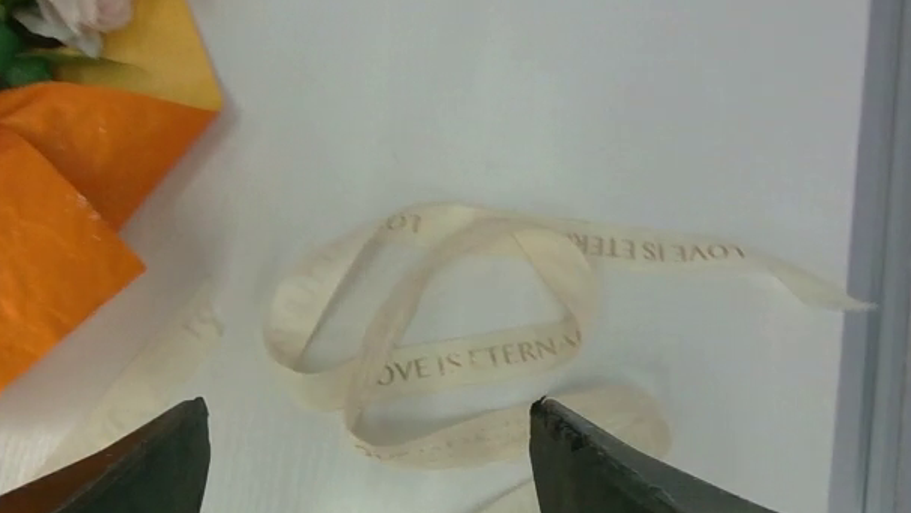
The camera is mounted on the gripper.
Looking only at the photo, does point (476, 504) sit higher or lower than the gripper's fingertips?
Point (476, 504) is lower in the photo.

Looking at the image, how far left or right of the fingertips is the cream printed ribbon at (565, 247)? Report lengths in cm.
9.7 centimeters to the right, approximately.

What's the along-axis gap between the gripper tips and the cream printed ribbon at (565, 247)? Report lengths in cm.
Roughly 15.7 centimeters ahead of the tips.

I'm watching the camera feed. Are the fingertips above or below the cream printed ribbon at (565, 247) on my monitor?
In the image, the fingertips are below the cream printed ribbon at (565, 247).

